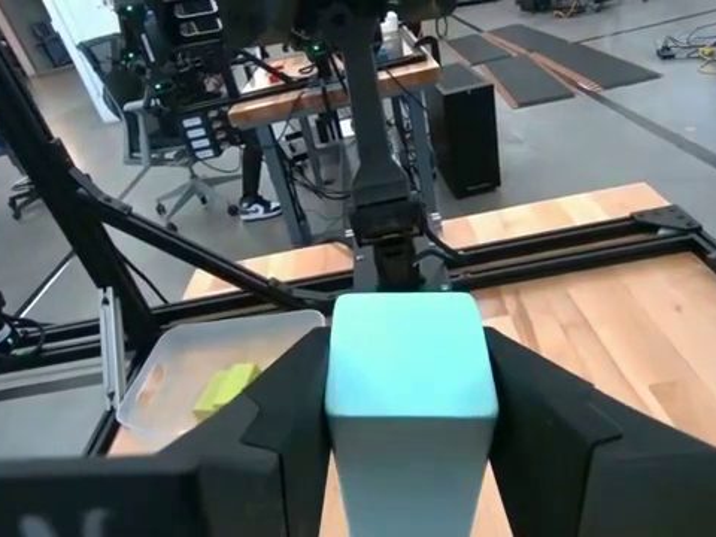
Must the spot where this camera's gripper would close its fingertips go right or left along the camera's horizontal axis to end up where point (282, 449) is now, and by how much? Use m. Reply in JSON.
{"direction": "left", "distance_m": 0.020}

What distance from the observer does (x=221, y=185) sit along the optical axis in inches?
120.71

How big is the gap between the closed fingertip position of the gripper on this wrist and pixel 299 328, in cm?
43.4

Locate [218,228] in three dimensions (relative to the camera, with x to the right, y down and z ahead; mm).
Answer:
(-764, -217, 2623)

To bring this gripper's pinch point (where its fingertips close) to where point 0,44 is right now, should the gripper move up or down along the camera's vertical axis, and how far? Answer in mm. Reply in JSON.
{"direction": "up", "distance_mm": 243}

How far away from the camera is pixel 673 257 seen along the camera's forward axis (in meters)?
0.58

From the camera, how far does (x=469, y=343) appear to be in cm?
8.8

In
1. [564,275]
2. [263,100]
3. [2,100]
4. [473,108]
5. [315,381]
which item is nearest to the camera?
[315,381]

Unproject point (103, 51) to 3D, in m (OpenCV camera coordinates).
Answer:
(-1.116, -0.952, 2.074)

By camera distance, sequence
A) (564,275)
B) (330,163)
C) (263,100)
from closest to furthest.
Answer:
(564,275)
(263,100)
(330,163)

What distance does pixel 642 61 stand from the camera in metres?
3.69

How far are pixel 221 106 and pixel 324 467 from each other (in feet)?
6.25

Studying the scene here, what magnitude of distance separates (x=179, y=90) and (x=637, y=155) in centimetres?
232.3

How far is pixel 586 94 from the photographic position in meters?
3.40

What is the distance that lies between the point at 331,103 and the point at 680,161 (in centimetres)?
187.7

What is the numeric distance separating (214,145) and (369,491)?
1959 mm

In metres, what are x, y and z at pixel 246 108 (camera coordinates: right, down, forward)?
(-0.401, -0.578, 1.717)

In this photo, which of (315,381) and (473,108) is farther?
(473,108)

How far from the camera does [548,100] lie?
11.271 feet

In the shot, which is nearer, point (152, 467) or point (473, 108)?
point (152, 467)

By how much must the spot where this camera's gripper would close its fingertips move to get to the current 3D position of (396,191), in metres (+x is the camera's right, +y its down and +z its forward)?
(0.033, -0.108, 0.453)

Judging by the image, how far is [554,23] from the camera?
5.20 metres

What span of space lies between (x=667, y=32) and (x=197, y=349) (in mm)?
5152

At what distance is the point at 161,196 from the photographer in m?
3.13

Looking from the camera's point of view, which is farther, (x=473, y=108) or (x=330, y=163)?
(x=330, y=163)

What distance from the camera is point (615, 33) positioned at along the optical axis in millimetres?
4449

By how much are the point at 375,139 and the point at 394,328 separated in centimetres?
51.0
